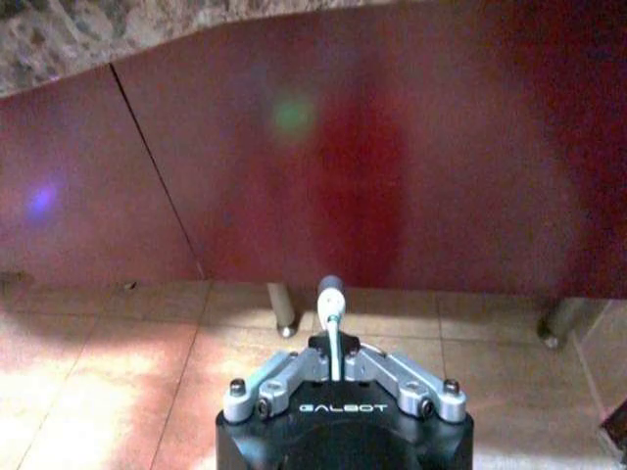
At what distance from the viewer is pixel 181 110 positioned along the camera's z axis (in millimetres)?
431

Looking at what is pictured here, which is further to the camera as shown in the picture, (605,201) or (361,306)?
(361,306)

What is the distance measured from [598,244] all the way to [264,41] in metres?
0.512

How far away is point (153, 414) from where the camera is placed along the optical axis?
2.366 ft

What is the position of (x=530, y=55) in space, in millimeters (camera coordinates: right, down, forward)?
(225, -148, 335)

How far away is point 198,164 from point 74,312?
0.713 metres

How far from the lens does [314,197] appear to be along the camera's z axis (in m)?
0.485

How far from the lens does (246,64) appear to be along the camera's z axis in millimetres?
383

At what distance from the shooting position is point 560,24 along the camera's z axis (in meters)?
0.316

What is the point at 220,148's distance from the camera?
0.459 m

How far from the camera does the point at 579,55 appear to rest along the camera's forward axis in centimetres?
32.9

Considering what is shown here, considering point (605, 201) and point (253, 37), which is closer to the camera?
point (253, 37)

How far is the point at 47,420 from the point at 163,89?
2.357 ft

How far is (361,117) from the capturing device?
0.402 meters

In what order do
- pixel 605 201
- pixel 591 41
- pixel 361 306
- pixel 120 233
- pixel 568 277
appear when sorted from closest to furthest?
pixel 591 41 < pixel 605 201 < pixel 568 277 < pixel 120 233 < pixel 361 306

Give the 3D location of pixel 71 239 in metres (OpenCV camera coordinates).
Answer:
(-0.494, -0.003, 0.634)

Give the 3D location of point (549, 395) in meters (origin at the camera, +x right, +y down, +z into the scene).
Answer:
(0.464, 0.231, 0.633)

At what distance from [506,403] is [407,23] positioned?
0.588 metres

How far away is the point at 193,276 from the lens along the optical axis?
0.646 m

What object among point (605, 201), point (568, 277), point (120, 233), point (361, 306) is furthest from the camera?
point (361, 306)

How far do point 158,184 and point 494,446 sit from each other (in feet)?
2.296

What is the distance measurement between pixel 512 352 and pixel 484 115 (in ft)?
1.572

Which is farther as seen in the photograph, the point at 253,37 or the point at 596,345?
the point at 596,345
